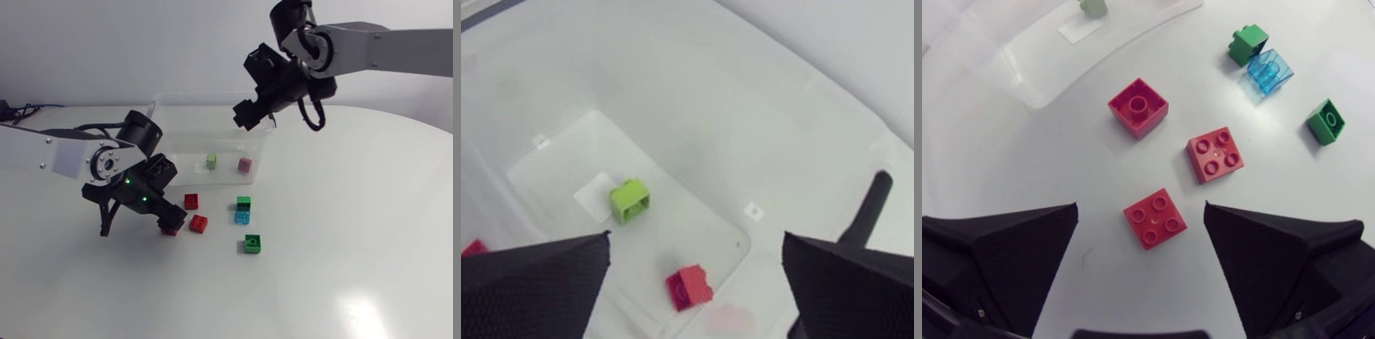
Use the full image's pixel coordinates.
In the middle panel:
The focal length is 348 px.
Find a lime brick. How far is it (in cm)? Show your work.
Pixel: (629, 200)
Edge pixels: (611, 211), (646, 187)
Span in the image = sqrt((646 - 611)^2 + (211 - 187)^2) = 42 px
Physical span: about 3.8 cm
Distance from the camera = focal length * physical span / span in the image = 348 * 3.8 / 42 = 31.5 cm
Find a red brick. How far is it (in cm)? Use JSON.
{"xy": [689, 286], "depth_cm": 25.3}
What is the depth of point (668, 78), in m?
0.281
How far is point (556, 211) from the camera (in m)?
0.300
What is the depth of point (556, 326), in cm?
7.3
